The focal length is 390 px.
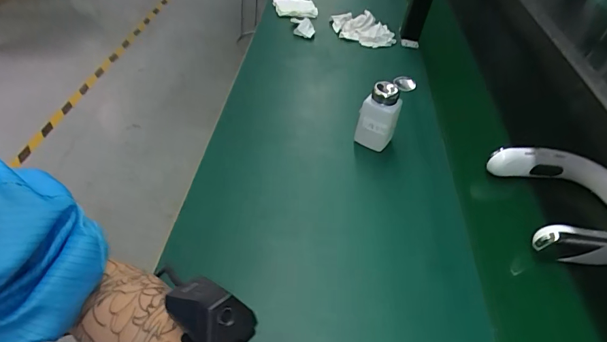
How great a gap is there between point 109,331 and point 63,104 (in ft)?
6.274

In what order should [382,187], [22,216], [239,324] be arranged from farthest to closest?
[382,187] > [22,216] > [239,324]

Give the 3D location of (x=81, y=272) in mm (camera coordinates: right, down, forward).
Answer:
(-171, 78, 304)

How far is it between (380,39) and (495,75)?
13.78 inches

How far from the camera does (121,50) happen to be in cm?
234.6

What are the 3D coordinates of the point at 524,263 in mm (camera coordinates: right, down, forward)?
(310, 130, 554)

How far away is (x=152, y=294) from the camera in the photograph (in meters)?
0.317

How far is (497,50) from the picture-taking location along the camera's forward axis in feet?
3.373

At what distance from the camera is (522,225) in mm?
694

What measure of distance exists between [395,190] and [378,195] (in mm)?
29

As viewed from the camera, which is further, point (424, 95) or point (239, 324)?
point (424, 95)

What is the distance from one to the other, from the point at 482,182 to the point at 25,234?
623 mm

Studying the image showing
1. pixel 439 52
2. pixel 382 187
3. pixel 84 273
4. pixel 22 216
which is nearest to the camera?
pixel 22 216

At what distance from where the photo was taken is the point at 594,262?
1.718ft

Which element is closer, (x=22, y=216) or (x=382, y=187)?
(x=22, y=216)

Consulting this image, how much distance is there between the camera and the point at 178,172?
183.4 centimetres

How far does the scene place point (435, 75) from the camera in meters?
1.002

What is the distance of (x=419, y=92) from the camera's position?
60.7 cm

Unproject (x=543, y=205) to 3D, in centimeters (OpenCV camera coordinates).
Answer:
(40.8, 5.8, 67.1)

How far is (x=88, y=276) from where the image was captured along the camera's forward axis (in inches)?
12.21

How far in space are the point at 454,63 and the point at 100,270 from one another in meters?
0.919

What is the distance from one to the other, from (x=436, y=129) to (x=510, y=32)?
57.7cm

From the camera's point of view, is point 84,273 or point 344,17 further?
point 344,17
